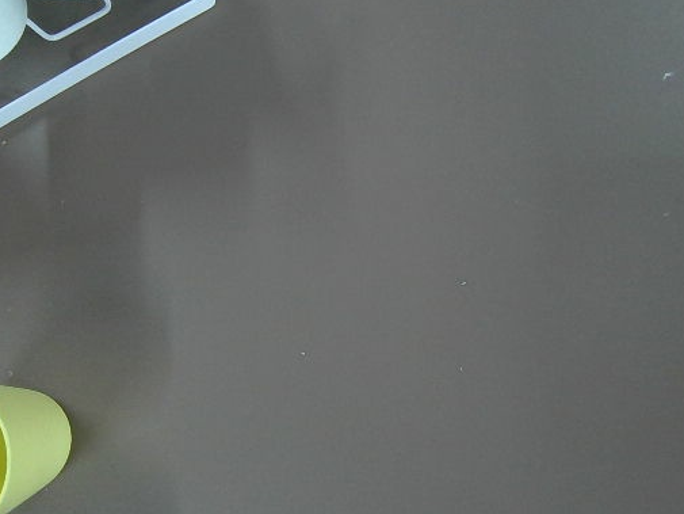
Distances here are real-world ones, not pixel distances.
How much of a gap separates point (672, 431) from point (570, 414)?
0.06m

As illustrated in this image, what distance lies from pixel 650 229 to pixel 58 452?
361 mm

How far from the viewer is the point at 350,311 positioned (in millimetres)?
368

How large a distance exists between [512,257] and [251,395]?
0.17m

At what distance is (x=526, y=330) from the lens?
36.2cm

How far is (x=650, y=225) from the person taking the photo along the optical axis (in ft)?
1.21

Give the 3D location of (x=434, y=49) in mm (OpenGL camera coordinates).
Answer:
(57, 127, -390)

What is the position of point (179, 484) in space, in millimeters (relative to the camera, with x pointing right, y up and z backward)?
(-93, -130, -357)

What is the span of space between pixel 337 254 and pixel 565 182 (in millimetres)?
142

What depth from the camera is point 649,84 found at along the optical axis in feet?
1.25

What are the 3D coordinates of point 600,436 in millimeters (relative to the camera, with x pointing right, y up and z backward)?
(147, -102, -351)

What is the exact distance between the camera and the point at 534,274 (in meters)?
0.37

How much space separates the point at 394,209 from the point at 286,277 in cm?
7.6

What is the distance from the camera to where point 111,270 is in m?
0.38

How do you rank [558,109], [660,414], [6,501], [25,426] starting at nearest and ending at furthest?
[6,501] → [25,426] → [660,414] → [558,109]

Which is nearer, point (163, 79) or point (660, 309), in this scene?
point (660, 309)

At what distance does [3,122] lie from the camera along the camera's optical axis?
0.39 meters

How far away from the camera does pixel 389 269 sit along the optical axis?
1.216 ft

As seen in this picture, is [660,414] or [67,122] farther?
[67,122]

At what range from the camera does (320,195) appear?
379 millimetres

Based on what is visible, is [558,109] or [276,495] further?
[558,109]

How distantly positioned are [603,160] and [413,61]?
12.9 centimetres

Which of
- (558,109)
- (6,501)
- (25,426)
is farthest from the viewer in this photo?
(558,109)
